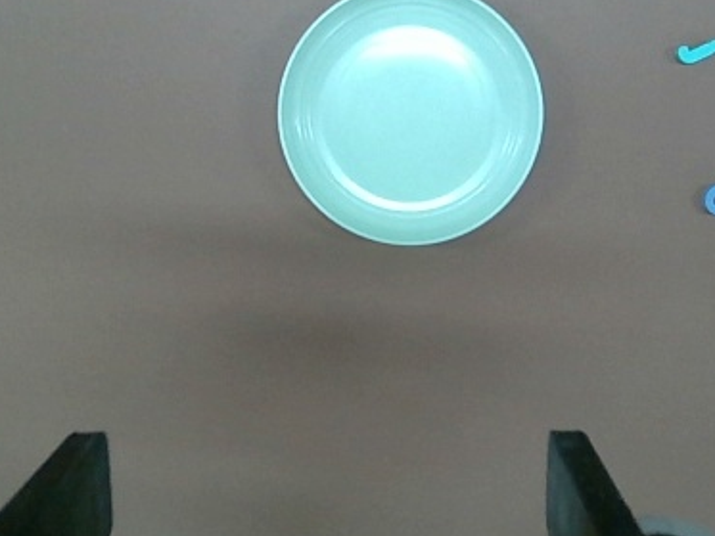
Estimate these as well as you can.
Query: What's the sideways correction so the jaws line up with the green plate at (411, 111)? Measure in cm. Write numbers in words.
Result: Right: four centimetres
Query: Find how much the green plate at (411, 111) is above or below the end effector axis, per the wrist camera. Measure in cm. Write numbers in words.
Result: Up: seven centimetres
